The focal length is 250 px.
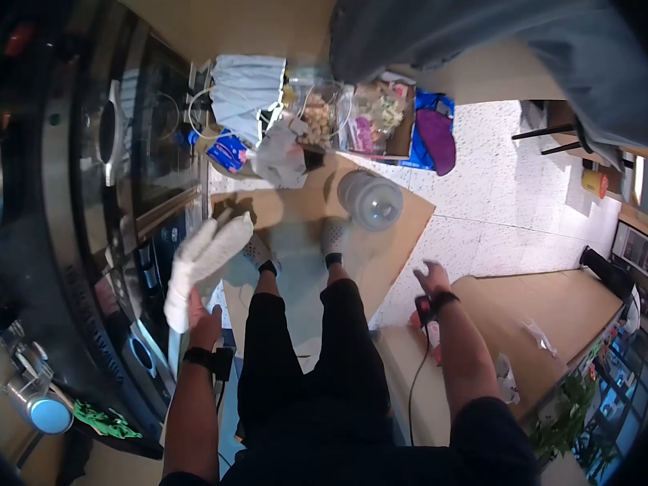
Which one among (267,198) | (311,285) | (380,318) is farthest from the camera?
(380,318)

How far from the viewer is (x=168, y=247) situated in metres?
0.818

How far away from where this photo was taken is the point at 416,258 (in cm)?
125.3

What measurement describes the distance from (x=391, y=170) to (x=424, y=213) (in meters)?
0.283

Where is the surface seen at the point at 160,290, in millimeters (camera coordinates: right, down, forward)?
(-553, 166, 702)

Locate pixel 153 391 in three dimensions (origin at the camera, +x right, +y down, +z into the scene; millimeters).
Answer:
(-449, 402, 459)

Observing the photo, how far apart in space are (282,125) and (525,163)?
145.4 cm

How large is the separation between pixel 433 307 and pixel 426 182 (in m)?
0.779

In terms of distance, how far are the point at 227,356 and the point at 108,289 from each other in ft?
1.310

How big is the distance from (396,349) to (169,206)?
1278 mm

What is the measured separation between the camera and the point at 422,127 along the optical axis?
73.4 cm

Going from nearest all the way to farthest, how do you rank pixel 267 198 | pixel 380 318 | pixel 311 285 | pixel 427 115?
pixel 427 115
pixel 267 198
pixel 311 285
pixel 380 318

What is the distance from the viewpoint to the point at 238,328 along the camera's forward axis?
1.240m

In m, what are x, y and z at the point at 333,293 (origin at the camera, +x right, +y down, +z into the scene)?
(0.032, 0.171, 0.840)

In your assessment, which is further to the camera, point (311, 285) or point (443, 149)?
point (311, 285)

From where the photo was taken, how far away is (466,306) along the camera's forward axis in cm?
122.0

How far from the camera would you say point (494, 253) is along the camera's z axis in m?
1.337

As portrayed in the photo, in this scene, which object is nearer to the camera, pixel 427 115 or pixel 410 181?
pixel 427 115

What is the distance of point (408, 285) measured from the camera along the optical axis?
1313 mm

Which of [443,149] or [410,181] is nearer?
[443,149]

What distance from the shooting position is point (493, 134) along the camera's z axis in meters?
1.040

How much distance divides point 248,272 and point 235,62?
0.898 metres

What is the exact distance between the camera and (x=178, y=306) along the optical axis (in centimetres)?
51.7
